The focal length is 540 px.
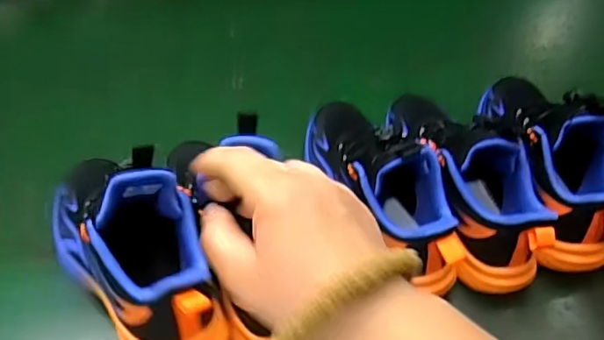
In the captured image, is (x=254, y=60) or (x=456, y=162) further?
(x=254, y=60)

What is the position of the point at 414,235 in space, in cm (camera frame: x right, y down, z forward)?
(9.5, 5.5, 45.3)

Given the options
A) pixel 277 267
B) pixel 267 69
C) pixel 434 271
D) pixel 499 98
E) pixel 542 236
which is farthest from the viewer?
pixel 267 69

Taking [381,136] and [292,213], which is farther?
[381,136]

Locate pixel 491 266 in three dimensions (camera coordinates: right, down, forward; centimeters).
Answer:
(17.7, 9.1, 50.3)

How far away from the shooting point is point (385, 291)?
8.01 inches

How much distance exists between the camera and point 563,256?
1.690 ft

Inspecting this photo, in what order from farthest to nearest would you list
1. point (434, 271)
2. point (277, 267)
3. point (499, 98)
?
point (499, 98) → point (434, 271) → point (277, 267)

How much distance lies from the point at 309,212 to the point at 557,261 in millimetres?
397

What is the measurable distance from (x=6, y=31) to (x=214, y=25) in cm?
41.0

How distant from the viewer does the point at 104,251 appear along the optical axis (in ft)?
1.326

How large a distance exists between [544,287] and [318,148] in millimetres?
278

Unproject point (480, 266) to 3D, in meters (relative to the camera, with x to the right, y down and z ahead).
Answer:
(0.169, 0.092, 0.507)

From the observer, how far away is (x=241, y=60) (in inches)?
30.67

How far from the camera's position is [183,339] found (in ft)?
1.331

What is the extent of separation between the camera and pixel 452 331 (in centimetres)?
19.4

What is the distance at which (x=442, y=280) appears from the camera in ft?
1.623

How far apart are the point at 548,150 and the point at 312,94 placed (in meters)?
0.334

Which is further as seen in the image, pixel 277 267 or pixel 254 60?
pixel 254 60

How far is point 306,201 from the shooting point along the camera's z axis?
218 millimetres

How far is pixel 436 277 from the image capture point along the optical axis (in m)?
0.487

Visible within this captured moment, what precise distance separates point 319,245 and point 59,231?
1.218 ft

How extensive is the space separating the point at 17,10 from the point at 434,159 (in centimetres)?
82.1
